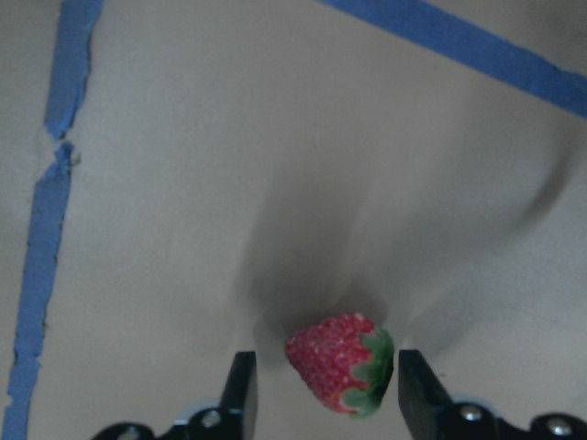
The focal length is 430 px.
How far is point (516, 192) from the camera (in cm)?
13.5
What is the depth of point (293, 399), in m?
0.171
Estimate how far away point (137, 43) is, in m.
0.112
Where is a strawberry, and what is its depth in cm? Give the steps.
Pixel: (341, 355)
Edges: (320, 322), (379, 403)
Span in the image = √((379 - 320)² + (403 - 322)²) = 100 px
Actual span ≈ 3.0 cm
Distance = focal length · actual span / span in the image = 430 · 3.0 / 100 = 12.9 cm
